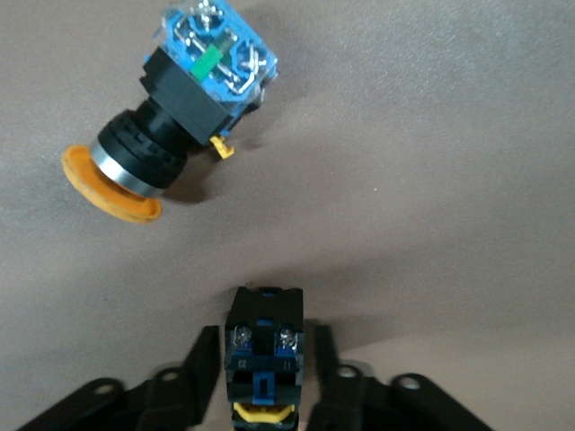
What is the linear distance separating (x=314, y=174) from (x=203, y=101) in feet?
0.179

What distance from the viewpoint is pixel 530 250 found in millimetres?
150

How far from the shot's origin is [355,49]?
0.131 metres

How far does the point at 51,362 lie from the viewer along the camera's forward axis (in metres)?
0.175

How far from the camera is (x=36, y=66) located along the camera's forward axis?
137 millimetres

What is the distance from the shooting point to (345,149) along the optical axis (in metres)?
0.142

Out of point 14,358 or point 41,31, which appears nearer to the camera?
point 41,31

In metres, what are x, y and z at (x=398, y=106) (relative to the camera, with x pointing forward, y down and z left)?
(0.136, -0.044, -0.043)

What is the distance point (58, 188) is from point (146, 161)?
0.063m

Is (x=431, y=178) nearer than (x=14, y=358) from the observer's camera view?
Yes

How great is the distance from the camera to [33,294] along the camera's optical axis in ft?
0.541

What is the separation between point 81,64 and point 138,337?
12.4cm

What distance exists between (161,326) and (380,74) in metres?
0.149

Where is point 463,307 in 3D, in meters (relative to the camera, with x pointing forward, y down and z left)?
(0.159, 0.042, -0.080)

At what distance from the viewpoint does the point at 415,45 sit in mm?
130

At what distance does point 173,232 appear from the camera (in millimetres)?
154

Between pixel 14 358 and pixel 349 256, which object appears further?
pixel 14 358

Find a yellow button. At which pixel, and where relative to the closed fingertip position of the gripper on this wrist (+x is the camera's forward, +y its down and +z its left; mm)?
[262,359], offset (-37, -7, -1)
